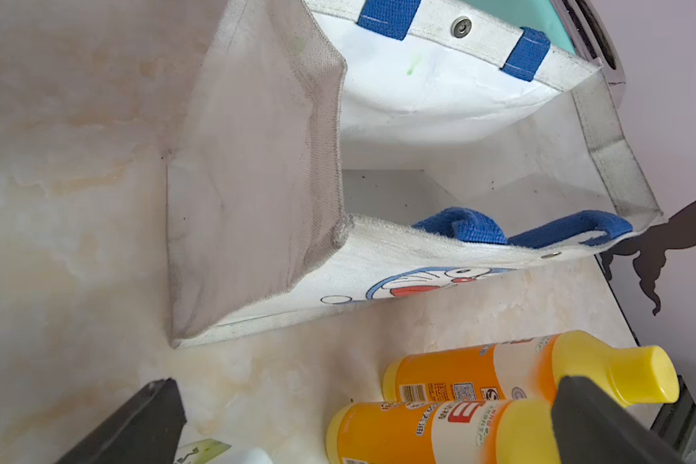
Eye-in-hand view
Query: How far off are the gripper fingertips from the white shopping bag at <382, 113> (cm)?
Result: 26.0 cm
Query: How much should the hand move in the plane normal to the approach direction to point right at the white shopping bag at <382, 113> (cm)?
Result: right 1.5 cm / down 2.3 cm
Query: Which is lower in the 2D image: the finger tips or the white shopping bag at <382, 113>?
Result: the finger tips
